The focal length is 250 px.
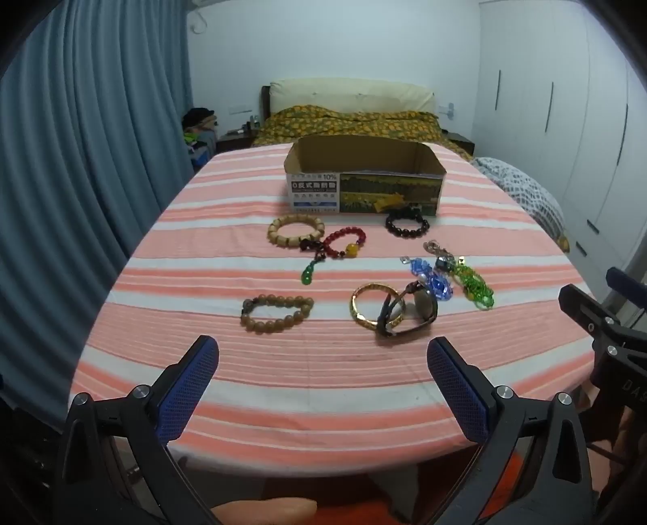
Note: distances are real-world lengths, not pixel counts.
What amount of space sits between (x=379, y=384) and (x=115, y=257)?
156.9 cm

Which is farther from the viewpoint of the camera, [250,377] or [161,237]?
[161,237]

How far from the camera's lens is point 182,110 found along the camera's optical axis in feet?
6.08

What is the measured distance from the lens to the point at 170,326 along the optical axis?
0.27 meters

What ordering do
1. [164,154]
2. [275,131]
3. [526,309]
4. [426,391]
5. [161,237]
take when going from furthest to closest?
[275,131] > [164,154] > [161,237] > [526,309] > [426,391]

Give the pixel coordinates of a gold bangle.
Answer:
(374, 305)

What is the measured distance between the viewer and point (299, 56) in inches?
69.93

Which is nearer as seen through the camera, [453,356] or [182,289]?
[453,356]

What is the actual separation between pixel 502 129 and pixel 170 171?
311.2cm

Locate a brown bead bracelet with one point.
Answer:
(277, 315)

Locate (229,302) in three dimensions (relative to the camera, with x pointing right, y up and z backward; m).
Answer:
(-0.116, -0.045, -0.299)

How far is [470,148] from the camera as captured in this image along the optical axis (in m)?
2.14

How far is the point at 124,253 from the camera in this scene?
1227 millimetres

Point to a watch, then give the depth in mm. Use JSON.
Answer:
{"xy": [408, 313], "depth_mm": 281}

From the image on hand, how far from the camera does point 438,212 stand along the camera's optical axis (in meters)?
0.44

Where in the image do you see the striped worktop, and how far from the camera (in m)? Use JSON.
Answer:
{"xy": [324, 383], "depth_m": 0.223}

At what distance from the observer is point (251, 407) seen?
204mm

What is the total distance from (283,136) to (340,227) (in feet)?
6.10

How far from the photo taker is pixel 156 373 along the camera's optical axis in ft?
0.72

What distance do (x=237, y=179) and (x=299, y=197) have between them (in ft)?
0.84

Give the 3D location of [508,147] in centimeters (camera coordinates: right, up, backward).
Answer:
(186.8, 120.2, -175.3)
